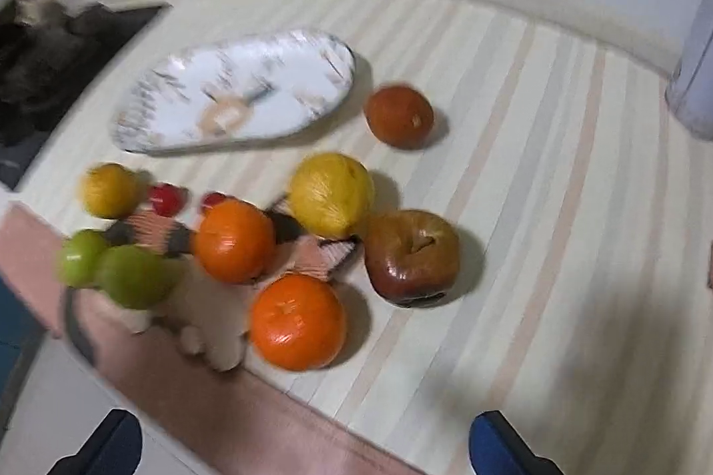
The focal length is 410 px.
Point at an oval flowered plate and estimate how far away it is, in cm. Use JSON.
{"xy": [241, 91], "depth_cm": 39.7}
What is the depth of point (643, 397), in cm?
21.8
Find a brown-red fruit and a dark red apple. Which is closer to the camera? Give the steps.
Brown-red fruit: pixel (399, 117), depth ≈ 29.0 cm
Dark red apple: pixel (412, 255), depth ≈ 24.3 cm
Compare the depths: 24.3 < 29.0
Closer: dark red apple
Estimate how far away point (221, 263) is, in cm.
29.9
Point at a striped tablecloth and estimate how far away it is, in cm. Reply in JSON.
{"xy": [541, 193], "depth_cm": 28.6}
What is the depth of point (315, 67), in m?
0.370
